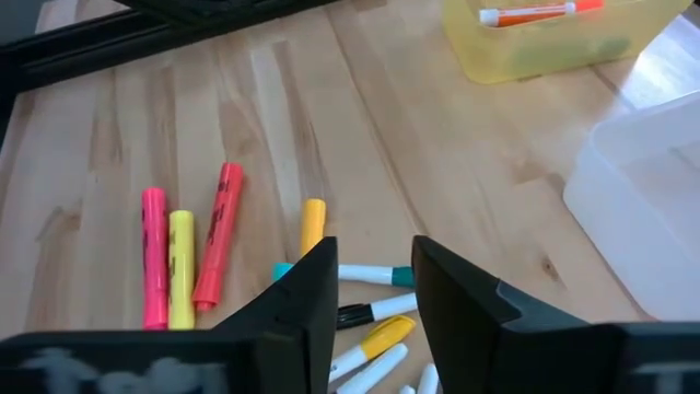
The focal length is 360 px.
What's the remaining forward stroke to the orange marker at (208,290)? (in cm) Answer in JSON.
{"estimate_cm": 11.5}

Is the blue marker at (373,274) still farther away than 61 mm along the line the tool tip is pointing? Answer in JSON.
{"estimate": true}

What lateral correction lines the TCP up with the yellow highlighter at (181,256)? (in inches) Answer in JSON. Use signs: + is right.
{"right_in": -5.3}

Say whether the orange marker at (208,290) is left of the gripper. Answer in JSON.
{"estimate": true}

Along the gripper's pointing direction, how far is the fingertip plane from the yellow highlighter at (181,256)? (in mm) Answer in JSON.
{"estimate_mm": 135}

